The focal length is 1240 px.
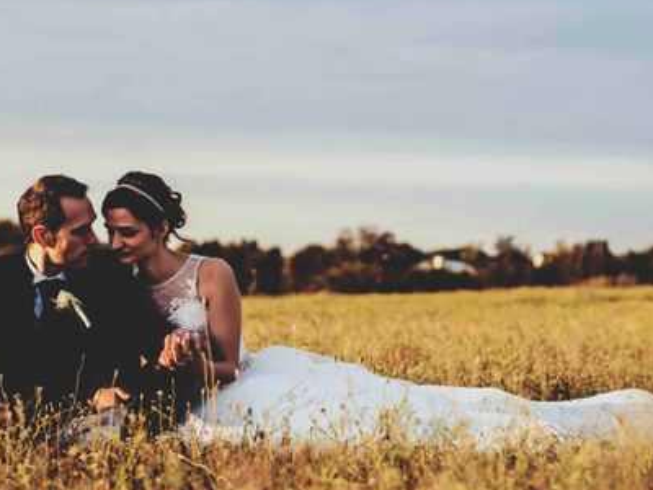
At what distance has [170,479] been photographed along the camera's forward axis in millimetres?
5549

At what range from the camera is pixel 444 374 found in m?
11.1

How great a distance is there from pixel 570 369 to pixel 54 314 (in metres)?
5.63

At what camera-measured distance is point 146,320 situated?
803 centimetres

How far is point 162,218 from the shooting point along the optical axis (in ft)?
25.9

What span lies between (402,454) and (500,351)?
258 inches

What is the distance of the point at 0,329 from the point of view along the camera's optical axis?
25.0ft

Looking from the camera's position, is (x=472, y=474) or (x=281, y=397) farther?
(x=281, y=397)

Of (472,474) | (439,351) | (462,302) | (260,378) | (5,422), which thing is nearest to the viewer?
(472,474)

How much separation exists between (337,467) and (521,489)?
99 centimetres

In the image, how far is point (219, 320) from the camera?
8.20 meters

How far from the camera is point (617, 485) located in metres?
5.08

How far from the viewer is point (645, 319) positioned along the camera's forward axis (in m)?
23.6

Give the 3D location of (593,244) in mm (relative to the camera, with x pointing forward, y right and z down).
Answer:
(46218, 9803, -29)

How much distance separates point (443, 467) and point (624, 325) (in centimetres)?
1374

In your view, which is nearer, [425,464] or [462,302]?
[425,464]

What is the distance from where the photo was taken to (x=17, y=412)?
716 cm

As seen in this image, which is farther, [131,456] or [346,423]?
[346,423]

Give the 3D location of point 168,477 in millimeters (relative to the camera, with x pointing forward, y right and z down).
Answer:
(5705, -726, 1072)

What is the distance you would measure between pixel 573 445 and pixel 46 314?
3.24m

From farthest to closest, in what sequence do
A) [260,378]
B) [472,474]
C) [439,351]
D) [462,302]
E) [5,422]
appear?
[462,302] > [439,351] > [260,378] > [5,422] > [472,474]

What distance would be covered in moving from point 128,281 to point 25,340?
2.45ft

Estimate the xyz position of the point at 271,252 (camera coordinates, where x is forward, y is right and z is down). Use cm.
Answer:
(3962, -175, 24)
